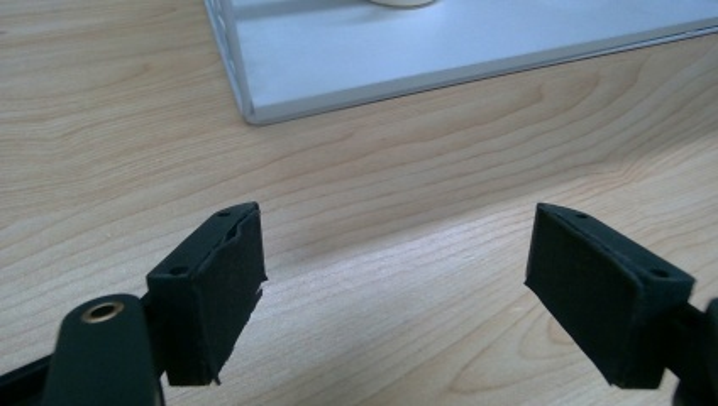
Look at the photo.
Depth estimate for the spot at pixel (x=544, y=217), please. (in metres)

0.090 m

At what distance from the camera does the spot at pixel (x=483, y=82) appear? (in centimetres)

23.7 cm

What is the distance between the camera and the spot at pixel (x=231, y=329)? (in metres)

0.078 m

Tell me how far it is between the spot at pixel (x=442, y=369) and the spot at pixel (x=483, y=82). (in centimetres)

18.0 cm

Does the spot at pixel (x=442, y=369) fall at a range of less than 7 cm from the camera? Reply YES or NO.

NO

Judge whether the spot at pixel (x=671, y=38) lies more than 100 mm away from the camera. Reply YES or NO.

YES

